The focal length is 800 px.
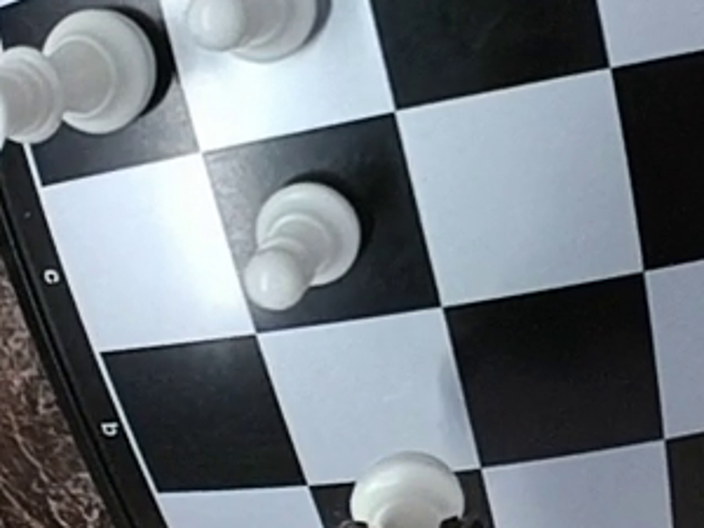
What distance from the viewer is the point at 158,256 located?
0.132 meters

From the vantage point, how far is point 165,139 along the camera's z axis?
0.405ft

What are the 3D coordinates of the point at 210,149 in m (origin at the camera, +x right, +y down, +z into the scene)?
(-0.022, -0.017, 0.122)

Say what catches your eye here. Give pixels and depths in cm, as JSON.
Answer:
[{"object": "board", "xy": [684, 99], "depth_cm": 10.5}, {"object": "white pawn", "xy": [407, 493], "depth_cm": 10.8}]

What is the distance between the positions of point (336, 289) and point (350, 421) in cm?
2.4

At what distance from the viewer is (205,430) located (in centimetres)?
14.3

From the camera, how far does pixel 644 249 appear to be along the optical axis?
0.115 metres

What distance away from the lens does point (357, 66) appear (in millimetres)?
113

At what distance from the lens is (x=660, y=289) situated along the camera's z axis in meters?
0.117

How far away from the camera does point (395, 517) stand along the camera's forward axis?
107 millimetres

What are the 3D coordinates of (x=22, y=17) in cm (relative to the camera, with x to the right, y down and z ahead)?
(-5.5, -3.9, 12.1)

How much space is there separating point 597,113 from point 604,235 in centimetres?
1.9

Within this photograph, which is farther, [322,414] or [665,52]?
[322,414]

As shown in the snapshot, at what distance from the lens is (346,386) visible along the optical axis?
0.133m

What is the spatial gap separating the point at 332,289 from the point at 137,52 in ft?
0.155

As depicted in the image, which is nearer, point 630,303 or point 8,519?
point 630,303
